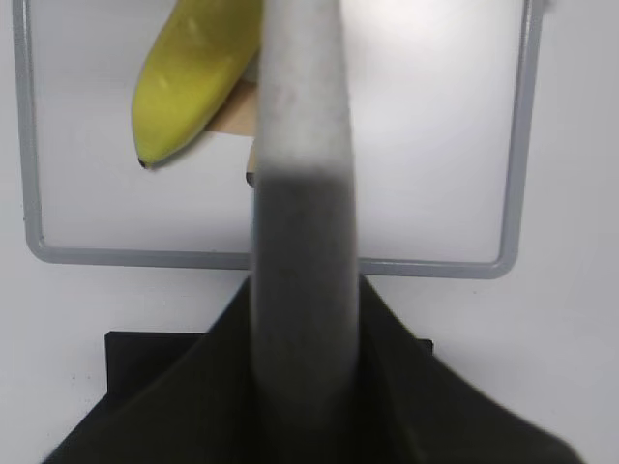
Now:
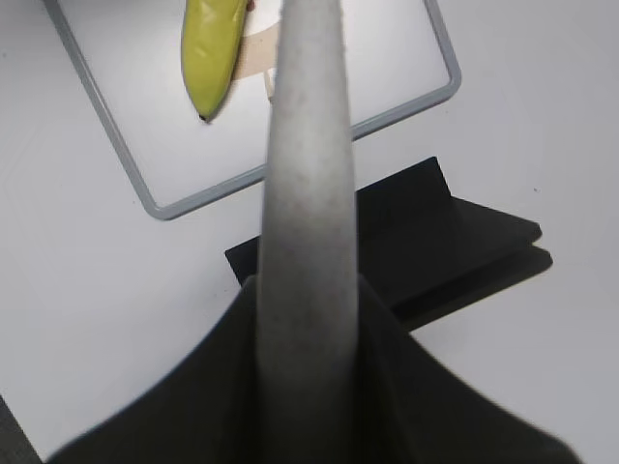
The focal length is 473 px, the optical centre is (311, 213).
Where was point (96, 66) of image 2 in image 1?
[40, 32]
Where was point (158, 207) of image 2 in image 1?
[45, 243]
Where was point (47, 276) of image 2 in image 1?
out of view
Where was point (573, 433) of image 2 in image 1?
out of view
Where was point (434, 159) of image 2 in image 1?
[431, 346]
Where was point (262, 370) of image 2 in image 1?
on the gripper
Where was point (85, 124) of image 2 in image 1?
[1, 98]
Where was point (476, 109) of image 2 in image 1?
[516, 310]
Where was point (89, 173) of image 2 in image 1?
out of view
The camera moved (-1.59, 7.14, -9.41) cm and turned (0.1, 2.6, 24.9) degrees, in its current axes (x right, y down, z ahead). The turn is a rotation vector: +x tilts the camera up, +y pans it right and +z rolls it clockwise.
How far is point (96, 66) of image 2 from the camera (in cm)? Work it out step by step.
Match in image 1: (40, 32)
Lens distortion: small
Without the rotation = (40, 32) rotated by (-0.1, -2.6, -24.9) degrees = (-42, 167)
Parallax in x = -42 - 96 = -138 px
Pixels from centre = -42 - 311 = -353 px
Depth = (focal length · move right - pixels from centre · move ahead) / parallax = (473 · (-1.59) - (-353) · (-9.41)) / (-138) = (-752.07 - 3321.73) / (-138) = -4073.8 / (-138) = 29.5 cm
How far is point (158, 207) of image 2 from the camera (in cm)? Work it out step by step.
Match in image 1: (45, 243)
Lens distortion: small
Without the rotation = (45, 243) rotated by (-0.1, -2.6, -24.9) degrees = (56, 361)
Parallax in y = 361 - 207 = 154 px
Pixels from centre = 361 - 213 = 148 px
Depth = (focal length · move down - pixels from centre · move ahead) / parallax = (473 · 7.14 - 148 · (-9.41)) / 154 = (3377.22 - (-1392.68)) / 154 = 4769.9 / 154 = 31.0 cm
